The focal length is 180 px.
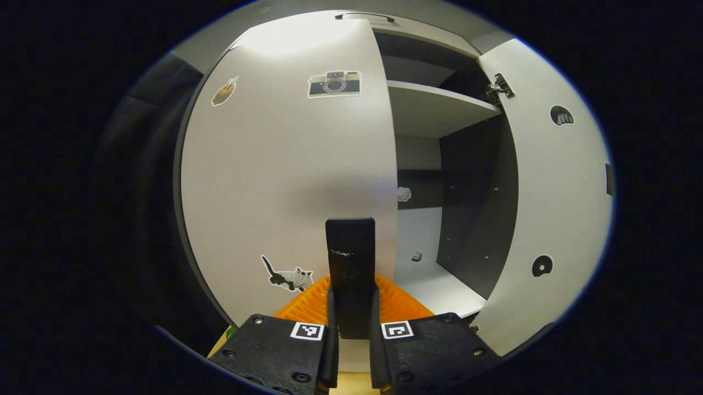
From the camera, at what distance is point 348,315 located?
0.10 m

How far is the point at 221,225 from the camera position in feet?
0.47

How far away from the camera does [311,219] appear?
145mm

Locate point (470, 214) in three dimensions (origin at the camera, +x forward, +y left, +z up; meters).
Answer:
(0.338, -0.277, -0.038)

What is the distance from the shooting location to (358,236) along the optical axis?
101 millimetres

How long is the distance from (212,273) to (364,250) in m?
0.20

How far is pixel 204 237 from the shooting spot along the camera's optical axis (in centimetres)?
14.4

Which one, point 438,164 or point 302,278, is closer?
point 302,278

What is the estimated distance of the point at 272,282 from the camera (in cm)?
15.1

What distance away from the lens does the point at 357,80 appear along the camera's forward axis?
133mm

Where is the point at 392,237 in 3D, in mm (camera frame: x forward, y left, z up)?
(144, -36, -36)

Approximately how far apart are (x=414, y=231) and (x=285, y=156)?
1.416 ft

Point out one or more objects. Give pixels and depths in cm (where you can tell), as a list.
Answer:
- black upright handle [350, 247]: 10.0 cm
- white shoe cabinet [434, 109]

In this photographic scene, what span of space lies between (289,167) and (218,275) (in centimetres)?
17.4

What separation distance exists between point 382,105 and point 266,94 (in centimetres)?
11.7

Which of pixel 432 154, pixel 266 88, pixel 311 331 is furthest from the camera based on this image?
pixel 432 154

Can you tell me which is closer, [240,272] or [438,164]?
[240,272]

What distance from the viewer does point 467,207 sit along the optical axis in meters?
0.35
